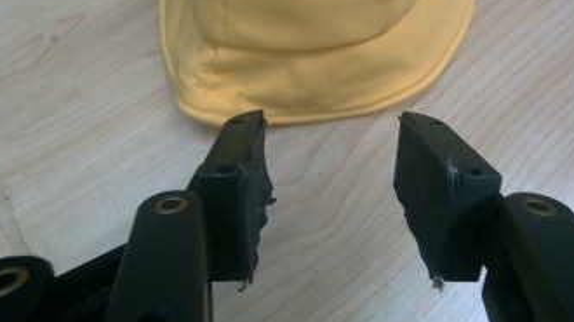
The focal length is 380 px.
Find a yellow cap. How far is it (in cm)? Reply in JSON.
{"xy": [317, 11], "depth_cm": 14.5}
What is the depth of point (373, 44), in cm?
17.1
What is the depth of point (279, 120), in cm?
18.8
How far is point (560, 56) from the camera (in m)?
0.204
